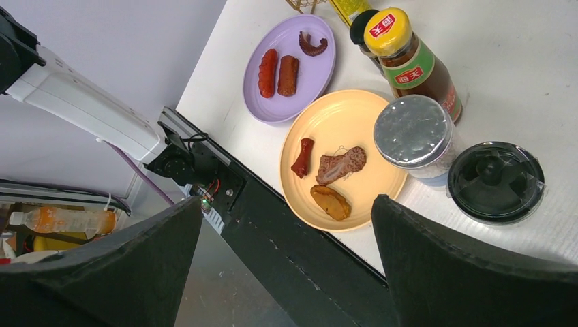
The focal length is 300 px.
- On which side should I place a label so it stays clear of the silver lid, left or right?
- left
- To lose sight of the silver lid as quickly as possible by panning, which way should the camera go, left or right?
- left
